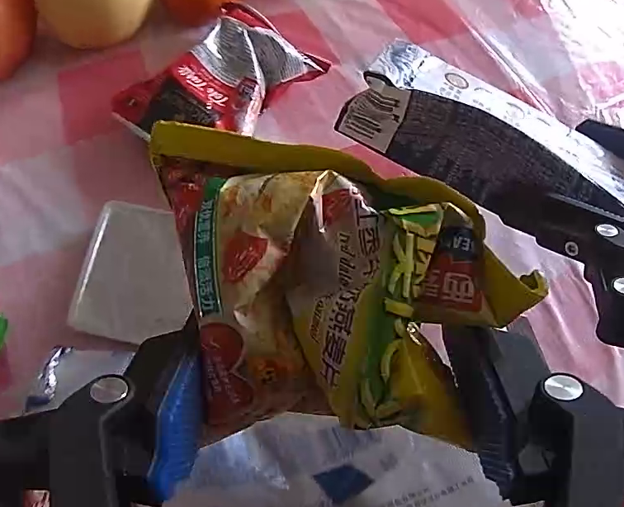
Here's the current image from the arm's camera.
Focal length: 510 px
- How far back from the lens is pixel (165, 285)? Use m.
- 0.210 metres
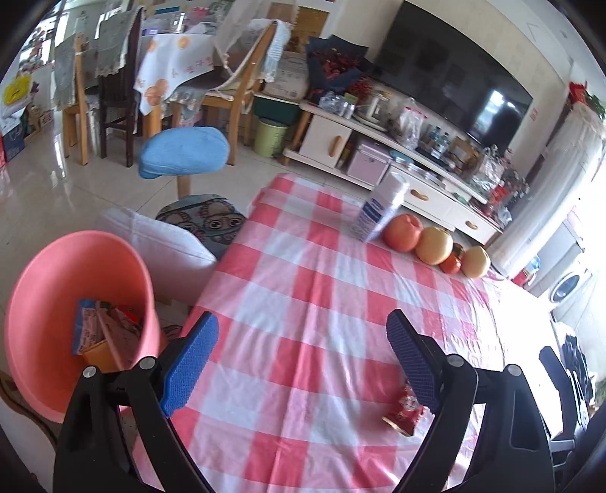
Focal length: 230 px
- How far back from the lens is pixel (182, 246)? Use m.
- 0.286 metres
